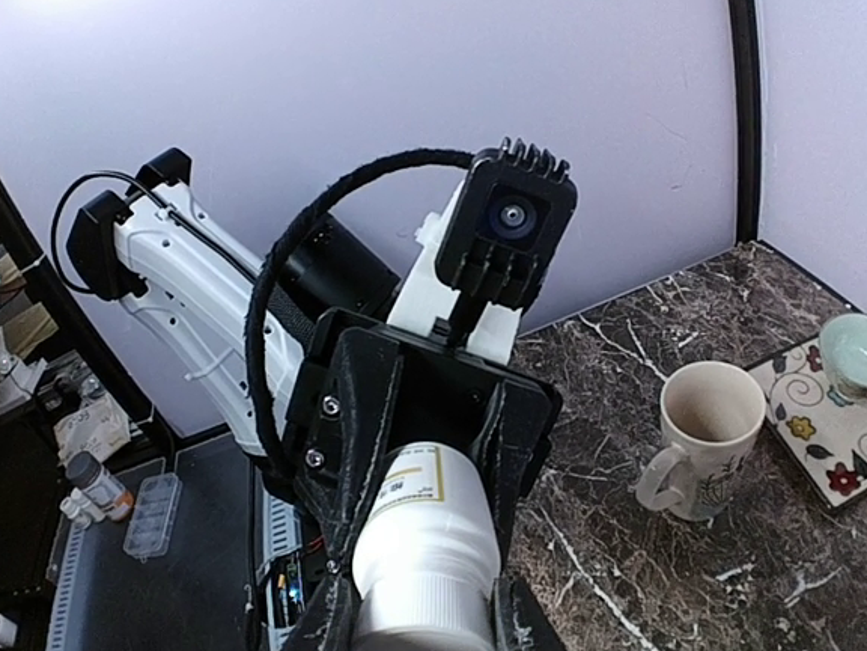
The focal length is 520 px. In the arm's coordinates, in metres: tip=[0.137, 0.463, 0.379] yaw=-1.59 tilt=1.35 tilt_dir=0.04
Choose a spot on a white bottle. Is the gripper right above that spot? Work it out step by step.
White bottle: at (426, 565)
Going straight down, the gripper lands at: (423, 599)
Error right in the image ≈ 0.004 m
Error up in the image ≈ 0.002 m
Image right, in the arm's axes = (cos(yaw), sin(yaw)) = (cos(-1.59), sin(-1.59)) = (-0.019, -1.000)
Image up, in the arm's axes = (-sin(yaw), cos(yaw)) = (1.000, -0.019)
Move = error right · image right + error up · image up = 0.004 · (-0.019, -1.000) + 0.002 · (1.000, -0.019) = (0.002, -0.004) m
Goal = tip + move = (0.137, 0.463) + (0.002, -0.004) = (0.139, 0.459) m
Distance to move = √(0.002² + (-0.004)²) = 0.004 m
Lined up (within 0.02 m)? 0.004 < 0.02, so yes
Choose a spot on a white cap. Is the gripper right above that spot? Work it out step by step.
White cap: at (423, 644)
Going straight down, the gripper lands at: (423, 599)
Error right in the image ≈ 0.003 m
Error up in the image ≈ -0.013 m
Image right, in the arm's axes = (cos(yaw), sin(yaw)) = (cos(-1.59), sin(-1.59)) = (-0.019, -1.000)
Image up, in the arm's axes = (-sin(yaw), cos(yaw)) = (1.000, -0.019)
Move = error right · image right + error up · image up = 0.003 · (-0.019, -1.000) + (-0.013) · (1.000, -0.019) = (-0.013, -0.003) m
Goal = tip + move = (0.137, 0.463) + (-0.013, -0.003) = (0.124, 0.460) m
Distance to move = √((-0.013)² + (-0.003)²) = 0.013 m
Lined up (within 0.02 m)? 0.013 < 0.02, so yes
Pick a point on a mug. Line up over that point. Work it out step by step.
Mug: at (714, 404)
Going straight down, the gripper lands at: (423, 599)
Error right in the image ≈ 0.199 m
Error up in the image ≈ 0.245 m
Image right, in the arm's axes = (cos(yaw), sin(yaw)) = (cos(-1.59), sin(-1.59)) = (-0.019, -1.000)
Image up, in the arm's axes = (-sin(yaw), cos(yaw)) = (1.000, -0.019)
Move = error right · image right + error up · image up = 0.199 · (-0.019, -1.000) + 0.245 · (1.000, -0.019) = (0.241, -0.204) m
Goal = tip + move = (0.137, 0.463) + (0.241, -0.204) = (0.378, 0.259) m
Distance to move = √(0.241² + (-0.204)²) = 0.316 m
Lined up before moving (within 0.02 m)? 0.316 ≥ 0.02, so no
